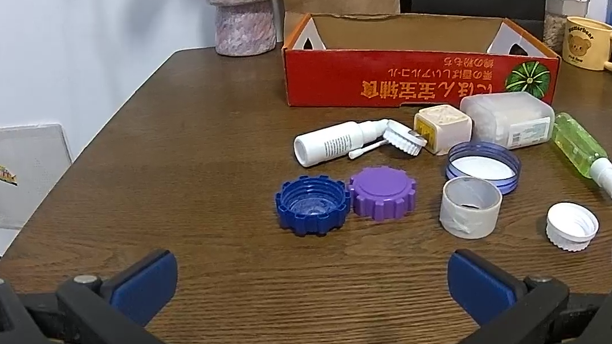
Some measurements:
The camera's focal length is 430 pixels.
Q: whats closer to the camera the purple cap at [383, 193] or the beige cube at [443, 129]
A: the purple cap
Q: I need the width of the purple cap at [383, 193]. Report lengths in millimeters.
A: approx. 49 mm
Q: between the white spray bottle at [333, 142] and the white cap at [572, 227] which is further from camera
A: the white spray bottle
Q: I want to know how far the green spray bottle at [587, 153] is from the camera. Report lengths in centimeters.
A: approx. 34.0 cm
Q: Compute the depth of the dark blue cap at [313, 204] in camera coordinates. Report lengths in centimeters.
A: approx. 31.0 cm
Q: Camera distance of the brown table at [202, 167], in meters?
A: approx. 0.396 m
